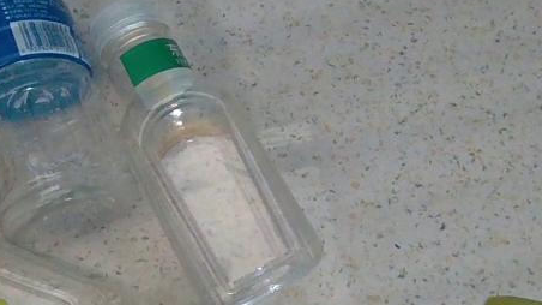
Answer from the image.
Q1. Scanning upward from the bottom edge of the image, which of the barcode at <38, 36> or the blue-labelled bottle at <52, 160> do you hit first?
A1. the blue-labelled bottle

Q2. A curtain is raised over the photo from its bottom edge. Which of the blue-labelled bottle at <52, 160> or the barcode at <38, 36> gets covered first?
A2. the blue-labelled bottle

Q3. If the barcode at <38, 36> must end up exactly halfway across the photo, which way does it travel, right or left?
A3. right

